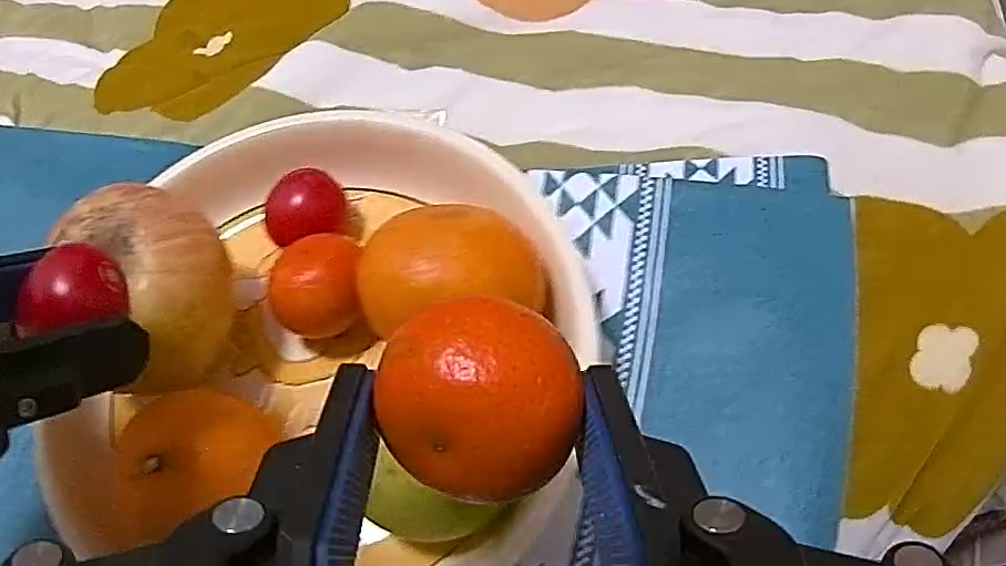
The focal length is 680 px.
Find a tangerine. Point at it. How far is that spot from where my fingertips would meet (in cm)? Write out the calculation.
Where the fingertips would meet: pixel (477, 405), depth ≈ 12.9 cm
Tangerine: pixel (479, 381), depth ≈ 10.3 cm
Forward = object depth - fingertip depth = 10.3 - 12.9 = -2.6 cm
Right of the fingertips ≈ 0.0 cm
Down from the fingertips ≈ -1.1 cm
Total distance = sqrt(forward^2 + right^2 + down^2) = sqrt((-2.6)^2 + 0.0^2 + (-1.1)^2) = 2.8 cm
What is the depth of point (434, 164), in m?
0.255
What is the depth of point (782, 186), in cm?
25.4
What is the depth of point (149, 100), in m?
0.643
